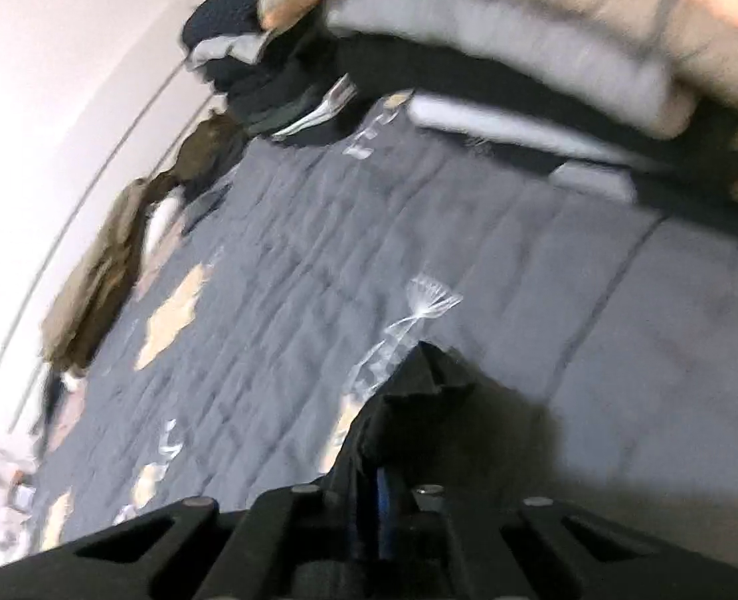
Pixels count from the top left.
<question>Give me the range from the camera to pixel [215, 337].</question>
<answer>57.0 cm</answer>
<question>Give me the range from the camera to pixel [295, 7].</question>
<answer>30.1 cm</answer>
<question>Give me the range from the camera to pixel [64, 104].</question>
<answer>143.1 cm</answer>
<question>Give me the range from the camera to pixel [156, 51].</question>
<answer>151.0 cm</answer>
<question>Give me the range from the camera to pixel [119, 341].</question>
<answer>113.0 cm</answer>
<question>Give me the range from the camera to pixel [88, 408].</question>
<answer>105.8 cm</answer>
